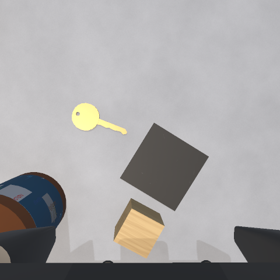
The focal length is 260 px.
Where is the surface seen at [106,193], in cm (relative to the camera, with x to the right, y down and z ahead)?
(-3.6, 5.6, 27.1)

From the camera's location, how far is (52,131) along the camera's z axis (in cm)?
26.5

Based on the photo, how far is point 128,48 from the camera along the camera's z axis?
265 millimetres

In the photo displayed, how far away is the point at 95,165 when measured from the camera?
0.883 feet

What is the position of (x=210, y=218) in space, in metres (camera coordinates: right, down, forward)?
(0.075, 0.084, 0.279)

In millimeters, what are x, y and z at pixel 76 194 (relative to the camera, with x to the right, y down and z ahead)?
(-67, 57, 270)

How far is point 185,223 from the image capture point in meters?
0.28

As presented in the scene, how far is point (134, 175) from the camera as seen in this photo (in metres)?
0.27

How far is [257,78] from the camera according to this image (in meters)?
0.27

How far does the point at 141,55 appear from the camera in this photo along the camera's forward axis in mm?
266

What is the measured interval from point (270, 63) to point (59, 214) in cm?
26.2

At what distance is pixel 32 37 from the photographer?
0.26m

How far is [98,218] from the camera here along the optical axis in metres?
0.27
